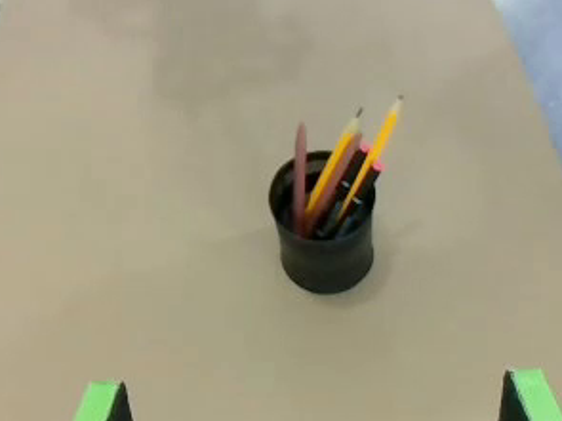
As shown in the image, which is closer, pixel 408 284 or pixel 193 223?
pixel 408 284

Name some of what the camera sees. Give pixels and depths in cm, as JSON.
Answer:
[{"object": "pens", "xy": [340, 174], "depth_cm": 53.7}]

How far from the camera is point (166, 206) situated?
652mm

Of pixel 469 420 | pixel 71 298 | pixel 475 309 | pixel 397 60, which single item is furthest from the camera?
pixel 397 60

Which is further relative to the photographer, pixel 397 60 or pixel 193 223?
pixel 397 60

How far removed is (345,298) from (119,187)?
0.249 metres

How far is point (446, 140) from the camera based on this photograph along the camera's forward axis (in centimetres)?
66.2

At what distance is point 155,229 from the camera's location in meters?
0.642

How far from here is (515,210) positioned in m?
0.615

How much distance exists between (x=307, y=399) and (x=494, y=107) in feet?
1.143

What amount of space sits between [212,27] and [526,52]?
1.444m

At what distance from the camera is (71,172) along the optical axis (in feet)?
2.246

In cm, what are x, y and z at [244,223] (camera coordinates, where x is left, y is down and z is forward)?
(3.3, 1.2, 63.6)

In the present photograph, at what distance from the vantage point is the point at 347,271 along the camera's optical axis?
1.855ft

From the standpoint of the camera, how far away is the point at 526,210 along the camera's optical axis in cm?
61.3

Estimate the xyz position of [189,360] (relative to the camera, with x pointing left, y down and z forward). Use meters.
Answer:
(0.078, 0.127, 0.572)

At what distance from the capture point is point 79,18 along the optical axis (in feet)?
2.626

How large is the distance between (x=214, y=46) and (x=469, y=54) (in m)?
0.281
